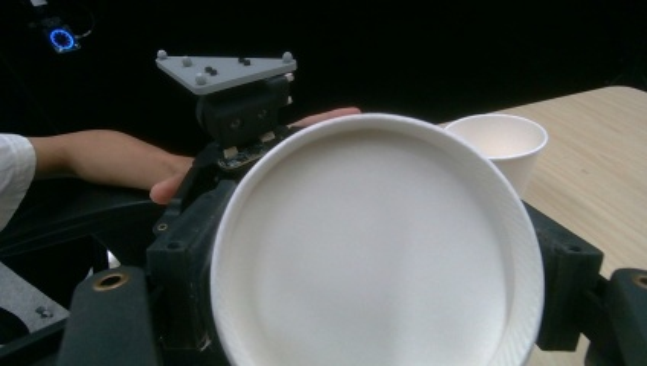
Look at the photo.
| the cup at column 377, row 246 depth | 8 cm. |
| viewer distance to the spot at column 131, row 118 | 106 cm. |
